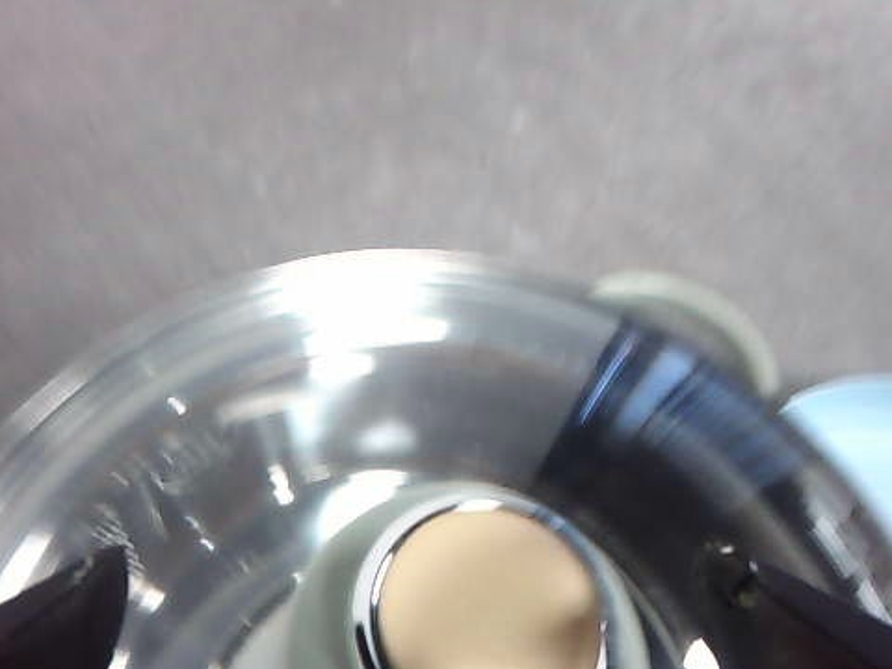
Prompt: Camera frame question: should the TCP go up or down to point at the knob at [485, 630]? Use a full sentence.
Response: In this camera frame, the fingers aim at the knob at [485, 630] once they move down.

